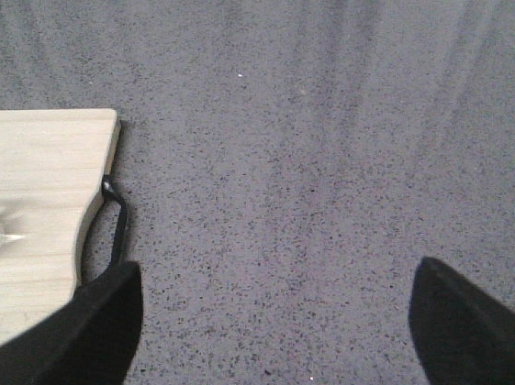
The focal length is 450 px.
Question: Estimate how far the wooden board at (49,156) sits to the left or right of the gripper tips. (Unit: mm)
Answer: Left 183 mm

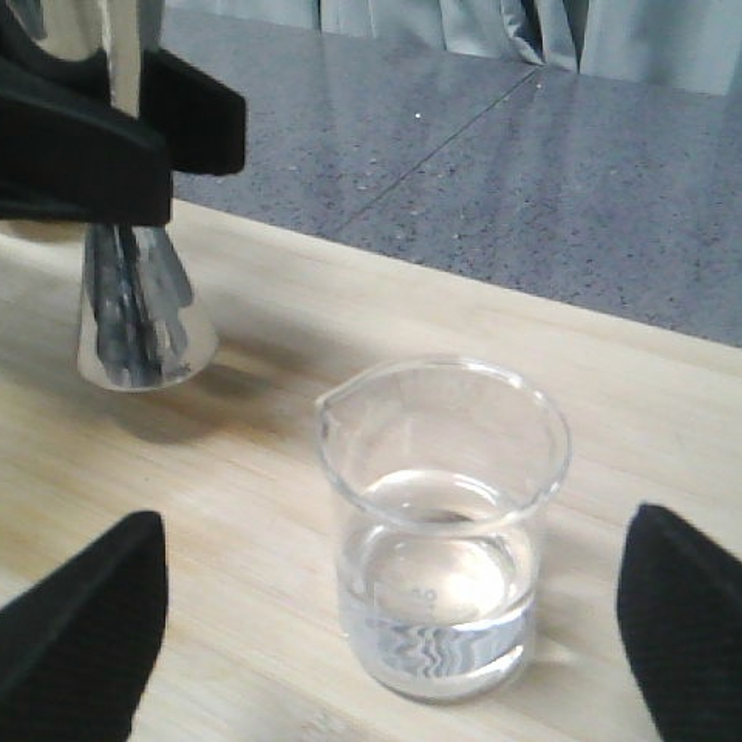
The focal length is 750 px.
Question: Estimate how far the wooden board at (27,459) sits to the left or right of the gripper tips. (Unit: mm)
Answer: Left 107 mm

